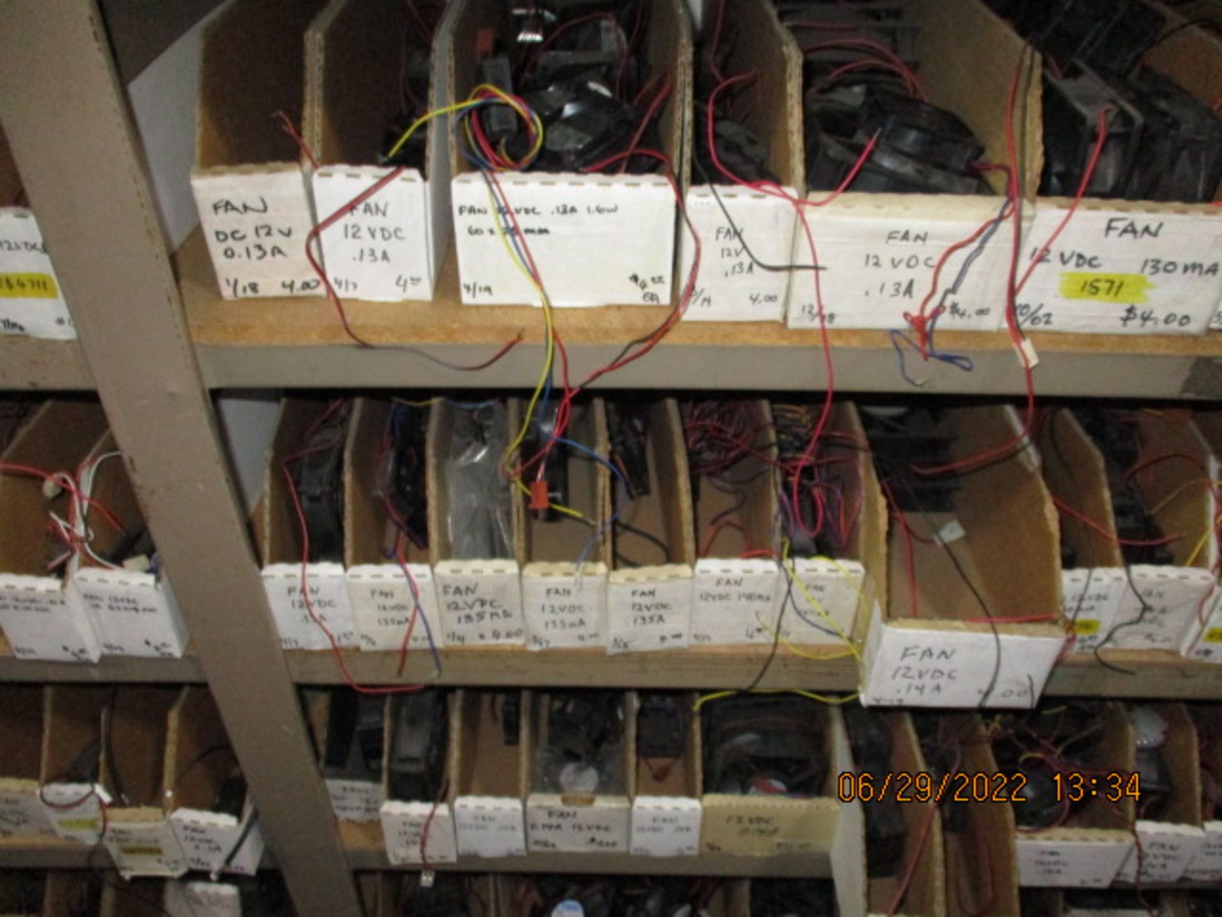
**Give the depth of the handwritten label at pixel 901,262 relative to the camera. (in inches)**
around 30 in

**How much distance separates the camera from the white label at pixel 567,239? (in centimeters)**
around 75 cm

